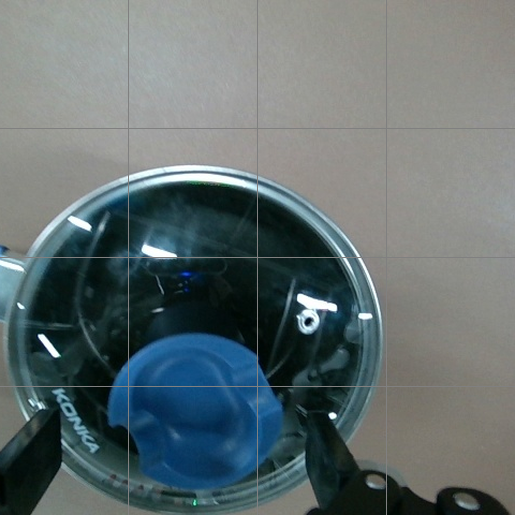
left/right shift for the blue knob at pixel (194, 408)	4mm right
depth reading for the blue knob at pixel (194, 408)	147mm
